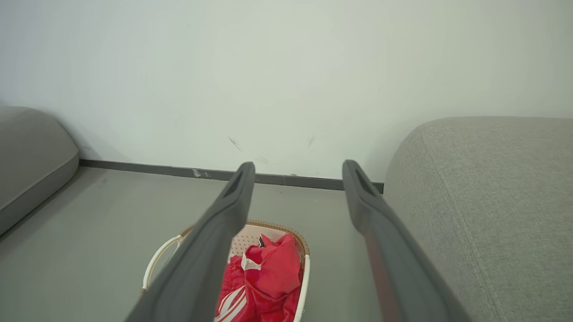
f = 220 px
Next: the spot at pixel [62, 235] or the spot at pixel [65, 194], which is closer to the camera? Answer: the spot at pixel [62, 235]
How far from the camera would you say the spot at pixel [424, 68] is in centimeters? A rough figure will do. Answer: 45 centimetres
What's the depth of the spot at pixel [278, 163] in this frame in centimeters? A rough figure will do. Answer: 73 centimetres
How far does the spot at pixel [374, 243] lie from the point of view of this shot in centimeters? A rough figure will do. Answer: 7 centimetres
